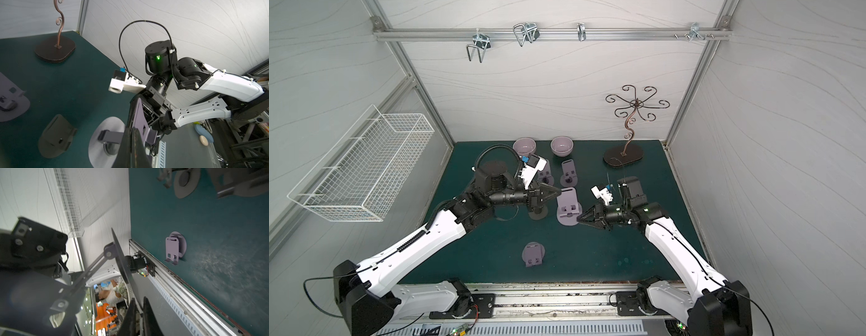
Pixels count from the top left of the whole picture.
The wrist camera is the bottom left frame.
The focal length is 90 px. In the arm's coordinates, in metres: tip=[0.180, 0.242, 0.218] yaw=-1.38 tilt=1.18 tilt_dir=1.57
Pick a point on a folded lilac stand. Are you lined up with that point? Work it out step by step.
Folded lilac stand: at (173, 249)
Where the gripper would land, going straight down: (249, 266)
Offset right in the image ≈ -0.170 m
Offset up in the image ≈ -0.013 m, after correcting for the viewing angle (in raw pixels, the point is above the landing spot)
Image right, in the arm's axes = (cos(yaw), sin(yaw)) = (cos(-1.38), sin(-1.38)) = (0.190, -0.982)
Image up, in the arm's axes = (-sin(yaw), cos(yaw)) = (0.982, 0.190)
Move = offset right · image right + offset up · image up = -0.170 · (0.190, -0.982) + (-0.013) · (0.982, 0.190) = (-0.045, 0.164) m
Target = tip + move = (0.180, 0.242) + (-0.045, 0.164) = (0.135, 0.406) m
Length of the move = √((-0.045)² + 0.164²) = 0.170 m
Lined up (within 0.02 m)? 0.170 ≥ 0.02, so no
